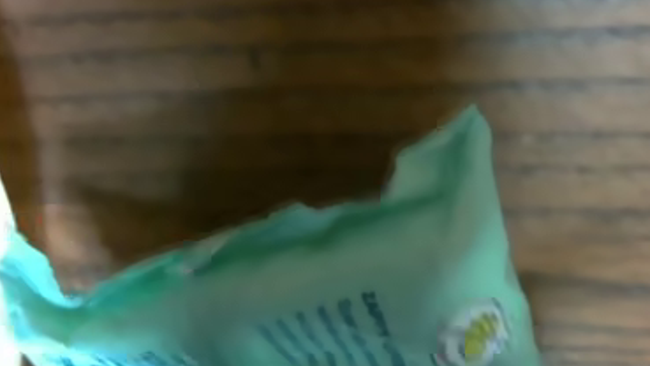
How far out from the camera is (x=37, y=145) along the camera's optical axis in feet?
0.350

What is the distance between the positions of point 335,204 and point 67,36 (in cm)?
5.1

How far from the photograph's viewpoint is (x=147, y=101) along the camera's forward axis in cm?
10.1

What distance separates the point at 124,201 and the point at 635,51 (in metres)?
0.091

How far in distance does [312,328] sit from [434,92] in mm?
43

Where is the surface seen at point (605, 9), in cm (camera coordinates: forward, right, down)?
(8.6, 4.4, -2.7)

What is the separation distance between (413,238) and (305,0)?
4.2 cm

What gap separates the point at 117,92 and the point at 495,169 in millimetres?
65

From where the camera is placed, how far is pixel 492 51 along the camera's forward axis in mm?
91

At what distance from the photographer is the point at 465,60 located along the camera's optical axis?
0.092 meters

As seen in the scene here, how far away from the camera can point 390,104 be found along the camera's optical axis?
0.314ft

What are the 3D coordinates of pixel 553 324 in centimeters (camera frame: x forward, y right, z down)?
(10.4, 4.4, 2.7)

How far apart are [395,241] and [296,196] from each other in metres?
0.029

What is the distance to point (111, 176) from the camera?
10.7cm

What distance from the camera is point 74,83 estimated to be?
10.2 centimetres

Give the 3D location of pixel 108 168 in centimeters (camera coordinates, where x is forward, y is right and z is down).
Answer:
(10.6, -3.7, -0.2)

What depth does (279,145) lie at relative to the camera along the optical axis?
10.1 centimetres

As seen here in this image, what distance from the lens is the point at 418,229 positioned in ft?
0.255
